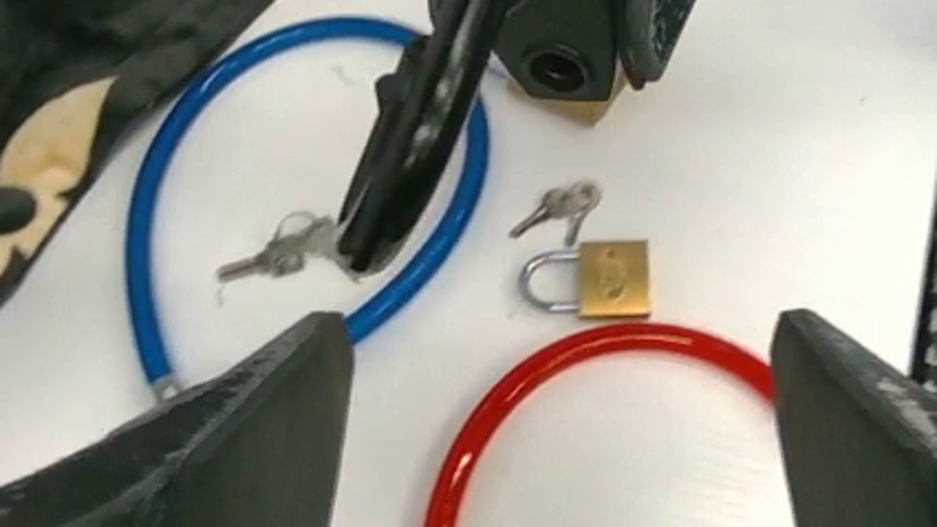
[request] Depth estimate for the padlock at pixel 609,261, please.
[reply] 0.428 meters
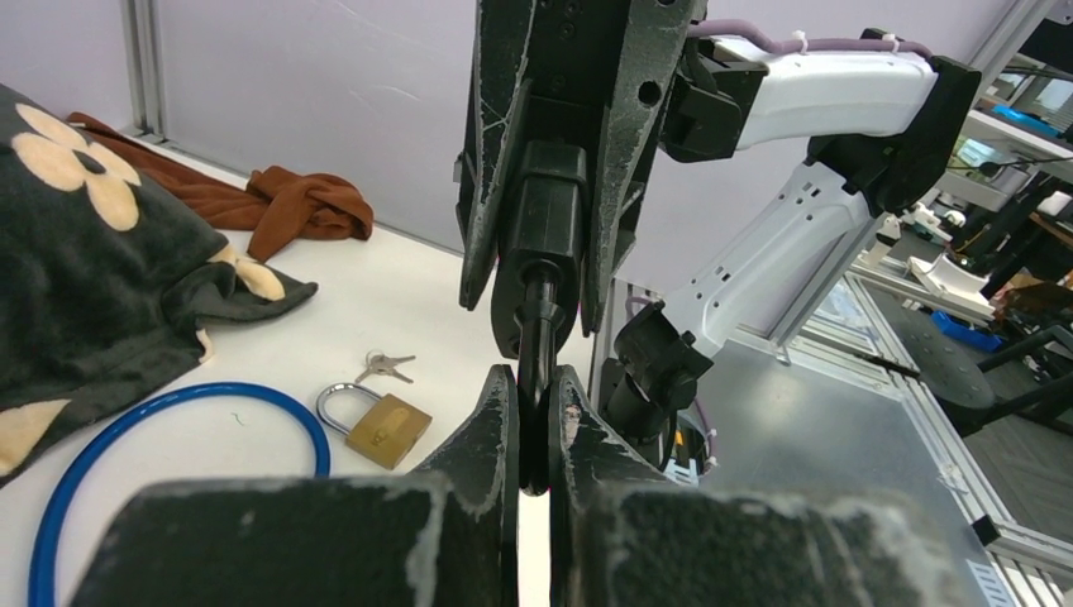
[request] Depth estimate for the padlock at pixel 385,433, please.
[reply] 0.488 meters
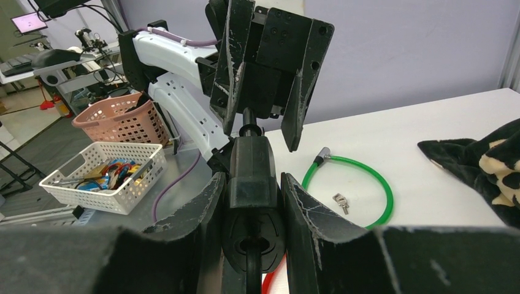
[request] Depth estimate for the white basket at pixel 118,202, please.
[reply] 0.634 meters
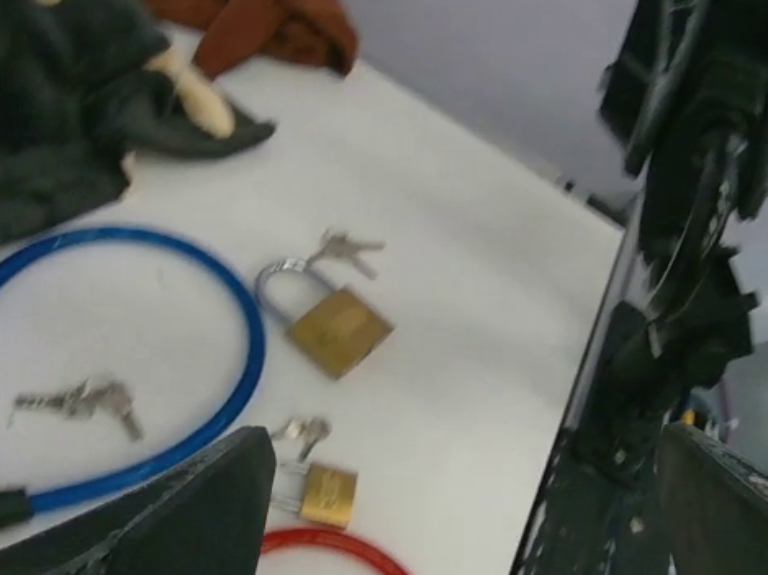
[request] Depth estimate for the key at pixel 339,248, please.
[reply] 0.569 meters
